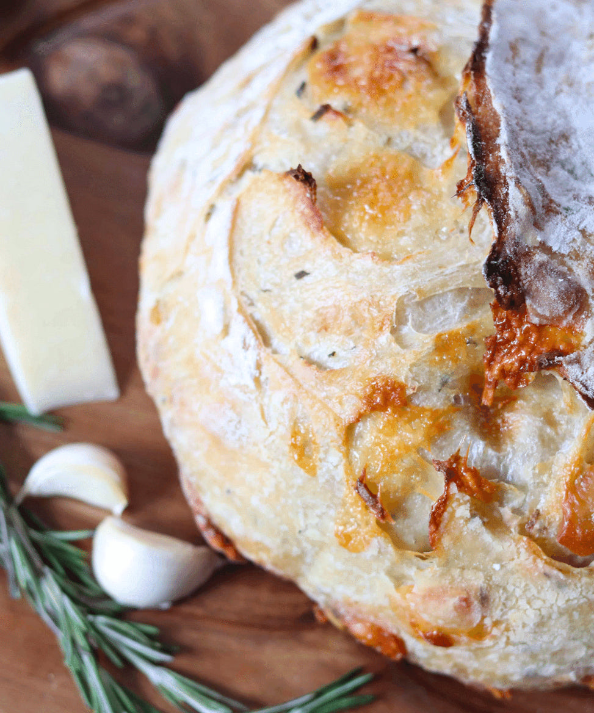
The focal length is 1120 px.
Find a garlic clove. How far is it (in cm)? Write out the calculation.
Location: (147, 564)
Endpoints: (93, 554), (208, 577)
Span in pixels = √((208 − 93)² + (577 − 554)²) = 117 px
Physical span ≈ 2.7 cm
Distance = focal length × physical span / span in pixels = 1120 × 2.7 / 117 = 25.8 cm
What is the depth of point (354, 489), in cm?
22.3
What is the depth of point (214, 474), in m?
0.244
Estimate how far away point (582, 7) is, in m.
0.243
